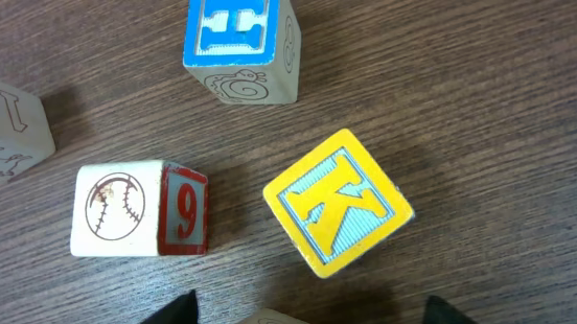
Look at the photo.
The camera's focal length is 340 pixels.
In the camera image, which side of the small wooden cube at (17, 145), right or left, is the one farther from the gripper?
left
If you had to nudge the small wooden cube at (17, 145) out of the gripper's reach, which direction, left or right, in the camera frame would you nudge it?
left
